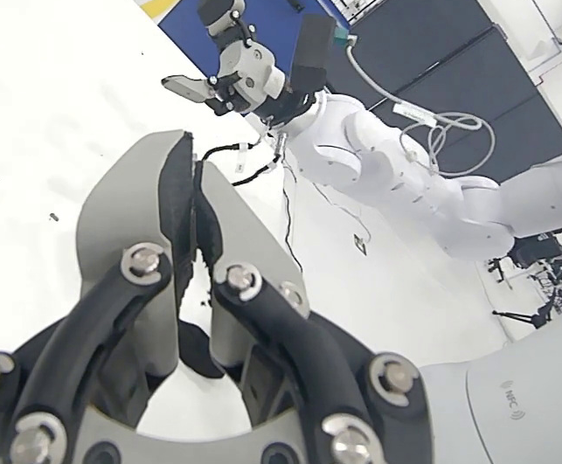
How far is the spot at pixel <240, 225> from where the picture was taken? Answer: I'd say 0.105 m.
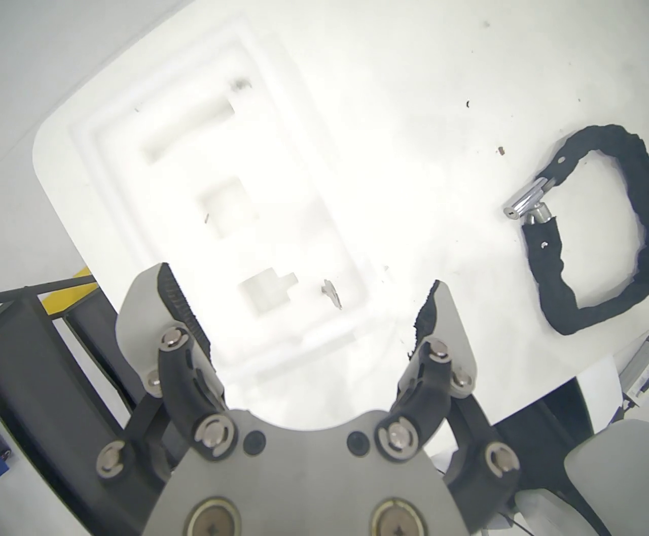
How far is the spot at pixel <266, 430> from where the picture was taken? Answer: I'd say 0.060 m.
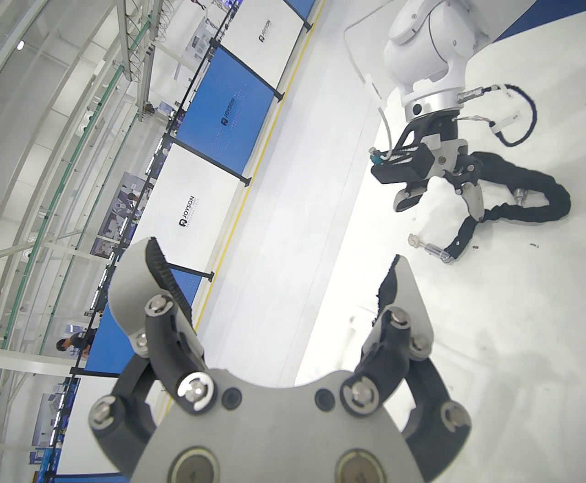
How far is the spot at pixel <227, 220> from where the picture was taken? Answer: I'd say 3.091 m.
